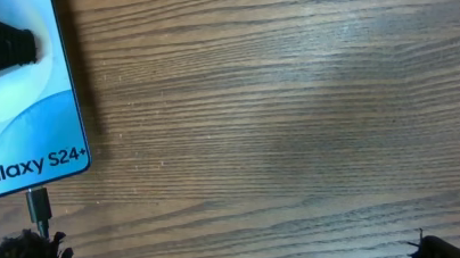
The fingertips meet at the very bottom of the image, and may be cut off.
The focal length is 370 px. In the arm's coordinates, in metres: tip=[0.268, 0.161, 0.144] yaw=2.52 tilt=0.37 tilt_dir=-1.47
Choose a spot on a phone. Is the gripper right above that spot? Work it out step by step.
Phone: at (8, 113)
Going straight down, the gripper lands at: (296, 137)
Error right in the image: about -0.168 m
Error up in the image: about 0.018 m
Image right, in the arm's axes = (cos(yaw), sin(yaw)) = (cos(2.52), sin(2.52)) = (-0.813, 0.582)
Image up, in the arm's axes = (-sin(yaw), cos(yaw)) = (-0.582, -0.813)
Move = error right * image right + error up * image up = -0.168 * (-0.813, 0.582) + 0.018 * (-0.582, -0.813) = (0.126, -0.112) m
Goal = tip + move = (0.268, 0.161) + (0.126, -0.112) = (0.394, 0.049) m
Length of the move = sqrt(0.126^2 + (-0.112)^2) = 0.169 m
Lined up (within 0.02 m)? 0.169 >= 0.02, so no
